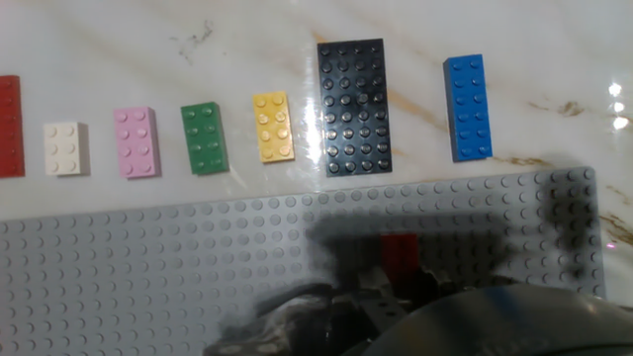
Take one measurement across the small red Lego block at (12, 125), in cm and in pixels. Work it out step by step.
True size ≈ 4.7 cm
Endpoints: (12, 76), (12, 176)
Size in the image = 176 - 76 = 100 px
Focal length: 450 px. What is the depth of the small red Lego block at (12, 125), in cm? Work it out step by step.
Depth = focal length · true size / size in the image = 450 · 4.7 / 100 = 21.1 cm
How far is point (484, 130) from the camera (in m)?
0.21
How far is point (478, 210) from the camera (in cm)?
21.7
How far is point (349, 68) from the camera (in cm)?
21.5
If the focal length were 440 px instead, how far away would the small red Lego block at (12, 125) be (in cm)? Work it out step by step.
Depth = focal length · true size / size in the image = 440 · 4.7 / 100 = 20.7 cm
